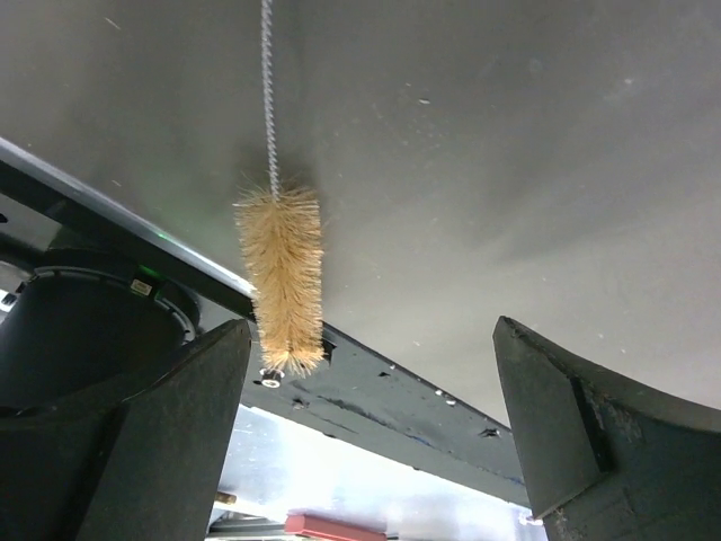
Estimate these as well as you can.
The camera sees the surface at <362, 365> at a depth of 245 millimetres.
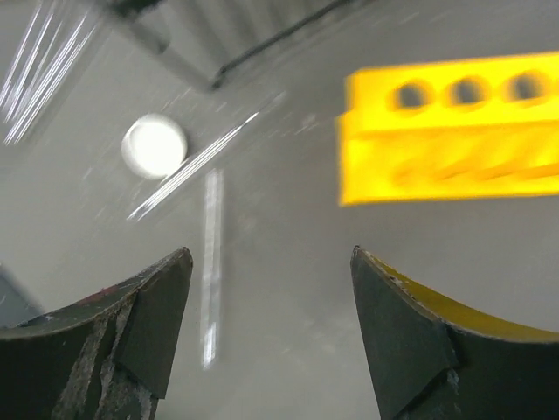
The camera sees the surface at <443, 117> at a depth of 201 millimetres.
